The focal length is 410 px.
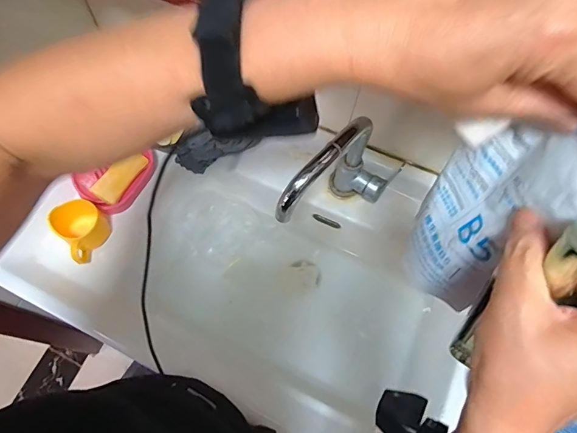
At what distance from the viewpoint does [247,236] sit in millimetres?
837

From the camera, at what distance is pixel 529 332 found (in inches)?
8.58

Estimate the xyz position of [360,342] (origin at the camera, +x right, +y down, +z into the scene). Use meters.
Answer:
(0.142, 0.253, 0.844)

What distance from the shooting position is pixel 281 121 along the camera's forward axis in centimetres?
26.2

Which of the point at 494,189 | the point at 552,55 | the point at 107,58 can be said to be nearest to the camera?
the point at 552,55

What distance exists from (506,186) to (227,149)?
56.6 centimetres

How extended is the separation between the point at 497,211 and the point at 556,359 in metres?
0.10

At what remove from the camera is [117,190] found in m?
0.74

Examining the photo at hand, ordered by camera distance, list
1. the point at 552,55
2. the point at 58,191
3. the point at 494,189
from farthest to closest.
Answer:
the point at 58,191
the point at 494,189
the point at 552,55

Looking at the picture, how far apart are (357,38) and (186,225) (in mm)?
671

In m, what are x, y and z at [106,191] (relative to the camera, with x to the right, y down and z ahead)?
(-0.336, -0.045, 0.740)

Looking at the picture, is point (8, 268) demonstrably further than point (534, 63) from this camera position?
Yes

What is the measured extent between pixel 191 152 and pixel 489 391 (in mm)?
656

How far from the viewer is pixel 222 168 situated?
81.6 cm

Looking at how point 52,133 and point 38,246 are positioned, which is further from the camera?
point 38,246

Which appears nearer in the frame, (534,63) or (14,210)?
(534,63)

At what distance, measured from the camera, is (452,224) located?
1.039 ft

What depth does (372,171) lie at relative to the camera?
71.5 centimetres

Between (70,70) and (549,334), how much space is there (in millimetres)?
279

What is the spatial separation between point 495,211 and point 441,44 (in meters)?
0.14

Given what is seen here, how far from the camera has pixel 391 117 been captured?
0.68 m

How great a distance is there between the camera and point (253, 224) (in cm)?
83.8

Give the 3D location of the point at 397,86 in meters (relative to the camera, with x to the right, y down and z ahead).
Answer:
(0.051, -0.061, 0.198)
